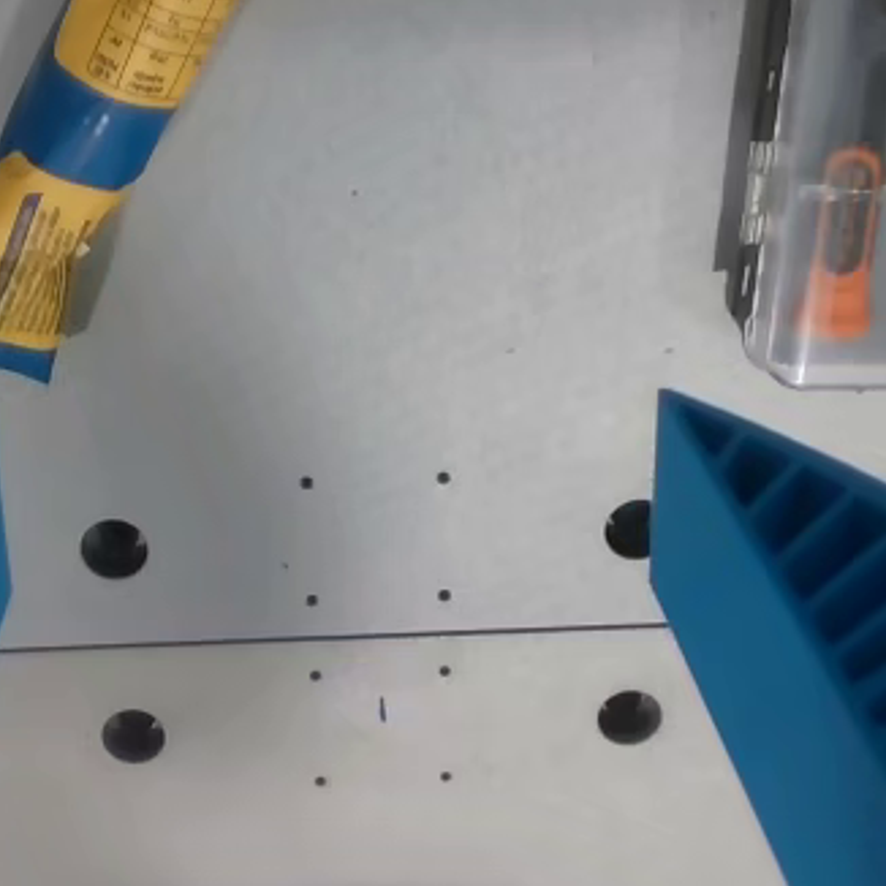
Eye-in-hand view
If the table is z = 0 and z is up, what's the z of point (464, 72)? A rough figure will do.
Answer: approx. 0 millimeters
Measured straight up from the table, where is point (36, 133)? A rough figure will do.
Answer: approx. 31 millimeters
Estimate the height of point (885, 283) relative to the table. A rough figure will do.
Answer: approx. 20 millimeters
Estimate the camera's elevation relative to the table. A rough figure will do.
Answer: approx. 384 millimeters
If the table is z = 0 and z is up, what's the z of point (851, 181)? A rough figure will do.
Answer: approx. 19 millimeters
